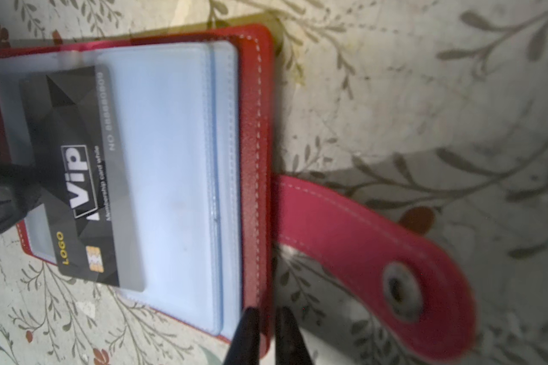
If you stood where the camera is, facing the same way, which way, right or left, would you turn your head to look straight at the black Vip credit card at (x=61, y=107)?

left

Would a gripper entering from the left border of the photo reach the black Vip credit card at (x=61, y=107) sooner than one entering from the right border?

yes

